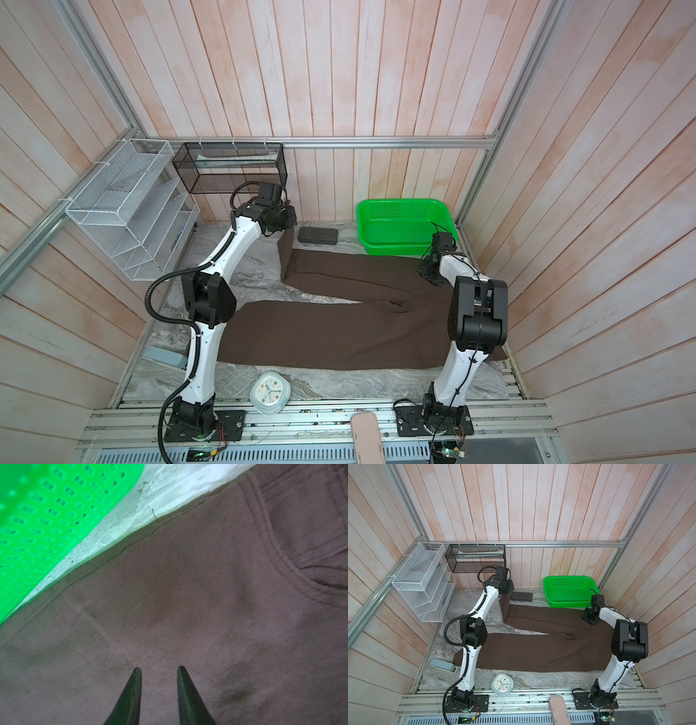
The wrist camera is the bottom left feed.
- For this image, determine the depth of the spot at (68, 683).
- 13.8 cm
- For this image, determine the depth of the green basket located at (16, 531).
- 6.5 cm
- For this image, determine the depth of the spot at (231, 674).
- 12.4 cm
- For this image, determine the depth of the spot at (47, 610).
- 13.6 cm
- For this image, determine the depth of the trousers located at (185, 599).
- 12.5 cm
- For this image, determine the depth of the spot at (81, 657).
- 13.5 cm
